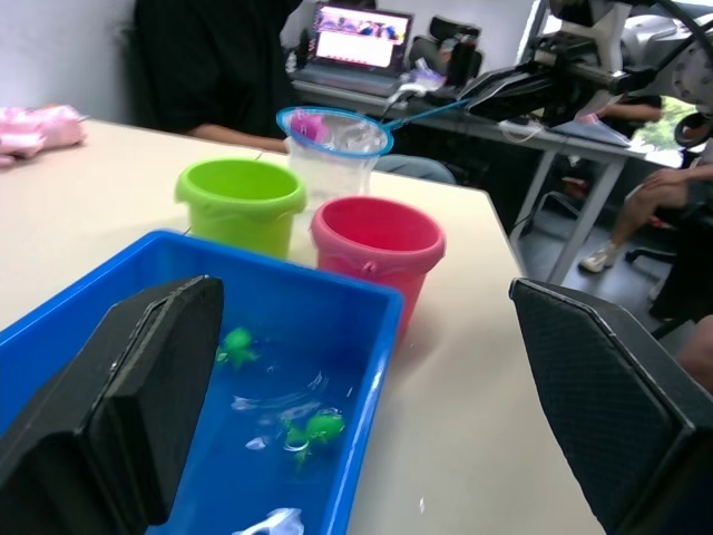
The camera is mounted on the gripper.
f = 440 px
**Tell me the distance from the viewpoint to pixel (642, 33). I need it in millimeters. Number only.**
367

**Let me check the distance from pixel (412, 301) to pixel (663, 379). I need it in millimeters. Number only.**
311

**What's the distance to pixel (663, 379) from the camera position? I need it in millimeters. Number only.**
61

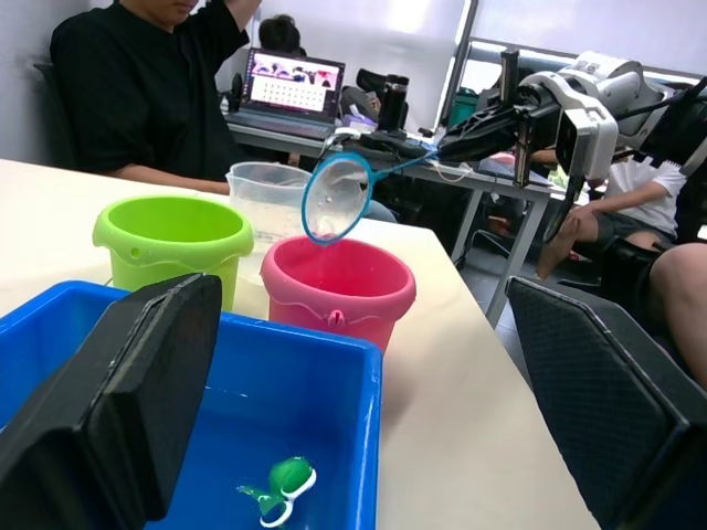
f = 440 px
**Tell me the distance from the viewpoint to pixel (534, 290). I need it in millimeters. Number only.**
90

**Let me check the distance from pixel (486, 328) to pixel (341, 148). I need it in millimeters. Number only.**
921

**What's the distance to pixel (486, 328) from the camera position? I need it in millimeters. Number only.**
464

